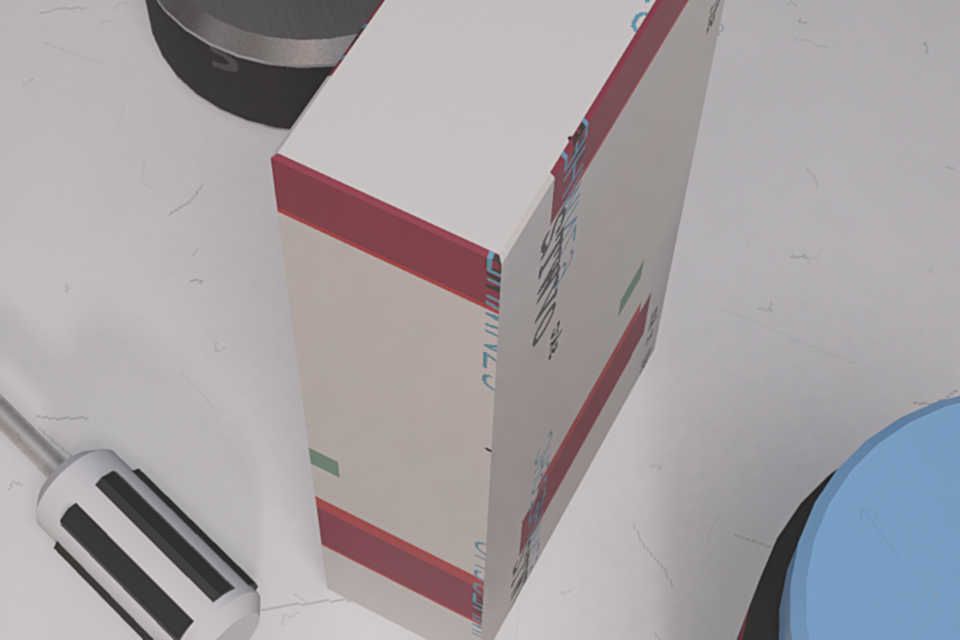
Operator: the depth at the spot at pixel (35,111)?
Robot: 0.476 m
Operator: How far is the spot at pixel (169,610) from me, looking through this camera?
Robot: 0.389 m
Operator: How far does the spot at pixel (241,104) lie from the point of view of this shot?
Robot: 0.464 m
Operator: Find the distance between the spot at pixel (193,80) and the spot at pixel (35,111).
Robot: 0.041 m
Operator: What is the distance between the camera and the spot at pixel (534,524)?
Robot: 0.393 m
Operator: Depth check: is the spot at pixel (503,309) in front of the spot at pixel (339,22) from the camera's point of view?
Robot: yes
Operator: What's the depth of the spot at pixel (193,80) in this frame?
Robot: 0.468 m
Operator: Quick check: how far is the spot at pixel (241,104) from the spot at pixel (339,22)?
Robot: 0.035 m
